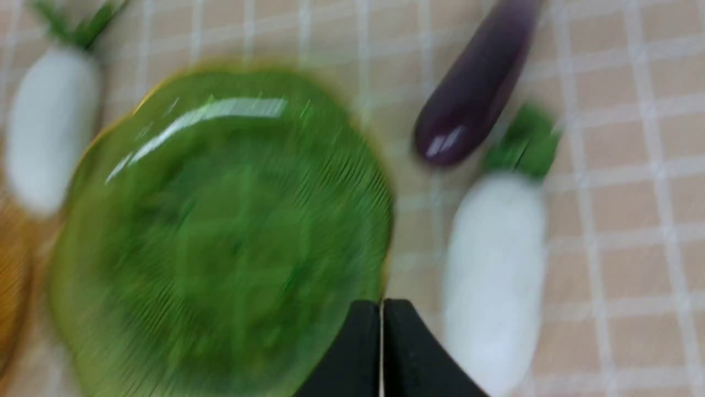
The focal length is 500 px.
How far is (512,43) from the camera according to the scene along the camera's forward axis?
329mm

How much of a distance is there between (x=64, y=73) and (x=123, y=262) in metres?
0.163

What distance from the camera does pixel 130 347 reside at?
1.152 ft

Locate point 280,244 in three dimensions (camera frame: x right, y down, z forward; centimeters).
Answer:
(-5.9, 2.7, 35.8)

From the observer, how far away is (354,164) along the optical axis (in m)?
0.335

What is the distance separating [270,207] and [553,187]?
0.654ft

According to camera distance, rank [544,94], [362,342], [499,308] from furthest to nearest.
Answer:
1. [544,94]
2. [499,308]
3. [362,342]

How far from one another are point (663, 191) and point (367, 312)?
0.977ft

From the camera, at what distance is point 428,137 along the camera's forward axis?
0.320 meters

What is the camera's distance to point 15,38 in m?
0.462

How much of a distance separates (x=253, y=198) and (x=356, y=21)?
0.167 m

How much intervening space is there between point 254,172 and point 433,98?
13.9cm

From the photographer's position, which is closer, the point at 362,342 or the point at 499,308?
the point at 362,342

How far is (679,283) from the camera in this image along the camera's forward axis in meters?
0.312

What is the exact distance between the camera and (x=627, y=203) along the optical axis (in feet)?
1.082

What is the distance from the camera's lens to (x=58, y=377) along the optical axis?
1.173 ft

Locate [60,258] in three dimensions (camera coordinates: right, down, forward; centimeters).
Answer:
(-21.8, 3.7, 36.2)

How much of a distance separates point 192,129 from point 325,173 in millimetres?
105

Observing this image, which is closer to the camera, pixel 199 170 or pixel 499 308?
pixel 499 308

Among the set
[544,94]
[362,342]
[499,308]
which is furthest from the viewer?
[544,94]

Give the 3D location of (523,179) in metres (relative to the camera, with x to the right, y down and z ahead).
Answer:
(0.102, -0.018, 0.317)

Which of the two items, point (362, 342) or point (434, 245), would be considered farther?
point (434, 245)

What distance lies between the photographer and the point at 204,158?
14.49 inches
